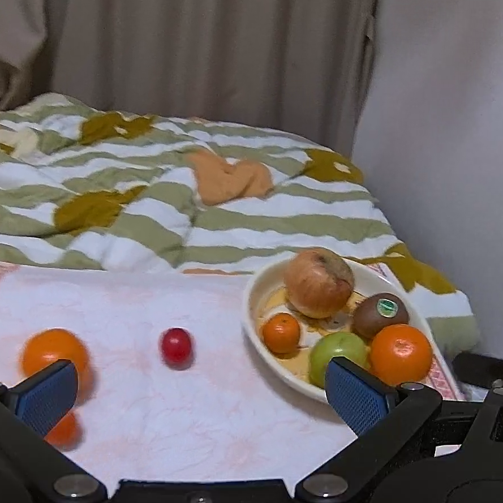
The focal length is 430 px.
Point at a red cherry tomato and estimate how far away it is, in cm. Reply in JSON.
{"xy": [176, 346], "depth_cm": 36.1}
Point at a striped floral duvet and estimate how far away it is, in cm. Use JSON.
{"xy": [87, 190], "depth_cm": 93.1}
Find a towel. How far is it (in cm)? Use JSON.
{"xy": [117, 316], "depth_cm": 40.6}
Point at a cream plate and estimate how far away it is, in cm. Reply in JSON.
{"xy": [258, 343], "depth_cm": 35.4}
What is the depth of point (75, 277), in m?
0.450
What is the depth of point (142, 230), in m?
0.756
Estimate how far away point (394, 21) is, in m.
1.069
